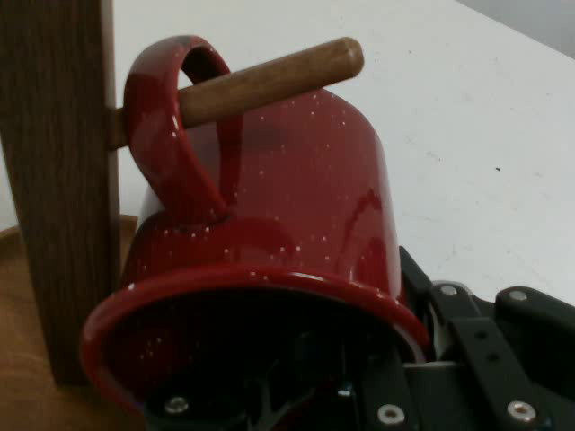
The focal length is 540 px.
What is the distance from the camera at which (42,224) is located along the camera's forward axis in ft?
0.448

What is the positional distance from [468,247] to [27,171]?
0.769 ft

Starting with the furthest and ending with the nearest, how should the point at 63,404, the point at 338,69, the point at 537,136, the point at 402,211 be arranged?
the point at 537,136, the point at 402,211, the point at 63,404, the point at 338,69

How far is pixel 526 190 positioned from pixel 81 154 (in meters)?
0.289

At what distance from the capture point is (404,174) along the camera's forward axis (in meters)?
0.326

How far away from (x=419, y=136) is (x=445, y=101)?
5.1 cm

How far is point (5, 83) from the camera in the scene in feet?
0.356

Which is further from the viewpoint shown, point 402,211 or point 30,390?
point 402,211

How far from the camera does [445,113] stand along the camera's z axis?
0.378m

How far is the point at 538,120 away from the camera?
394 mm

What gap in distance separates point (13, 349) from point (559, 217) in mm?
293

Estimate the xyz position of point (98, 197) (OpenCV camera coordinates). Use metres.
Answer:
(-0.046, -0.004, 0.132)

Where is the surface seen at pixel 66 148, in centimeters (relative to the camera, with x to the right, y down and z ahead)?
(-4.9, -1.5, 12.1)

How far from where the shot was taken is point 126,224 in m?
0.237

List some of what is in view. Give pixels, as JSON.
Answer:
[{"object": "red mug", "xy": [296, 197]}]

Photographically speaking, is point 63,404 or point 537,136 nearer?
point 63,404

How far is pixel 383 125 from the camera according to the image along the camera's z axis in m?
0.356

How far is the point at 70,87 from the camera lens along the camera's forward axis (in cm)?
11.1
